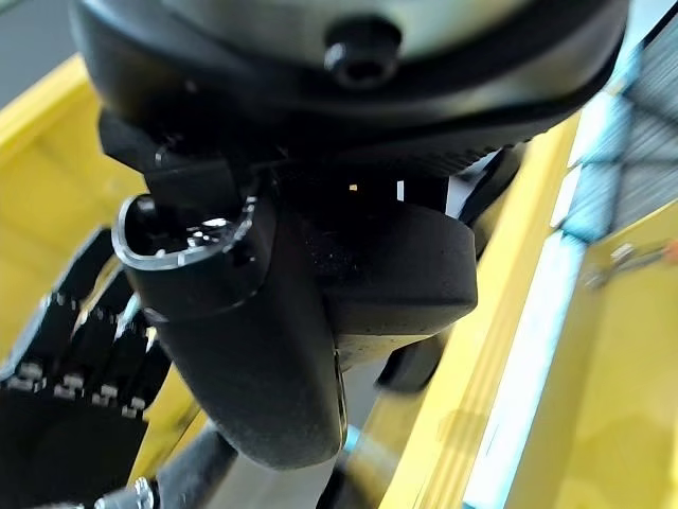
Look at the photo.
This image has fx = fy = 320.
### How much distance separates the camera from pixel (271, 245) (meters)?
0.061 meters

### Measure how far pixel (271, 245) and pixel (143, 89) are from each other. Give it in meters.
0.032 meters

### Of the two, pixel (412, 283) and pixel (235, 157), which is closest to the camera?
Pixel (235, 157)

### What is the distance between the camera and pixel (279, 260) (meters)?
0.063 meters

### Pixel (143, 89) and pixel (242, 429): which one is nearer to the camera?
Pixel (143, 89)

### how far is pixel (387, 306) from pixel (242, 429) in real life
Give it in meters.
0.050 meters

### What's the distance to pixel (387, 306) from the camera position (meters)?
0.080 meters

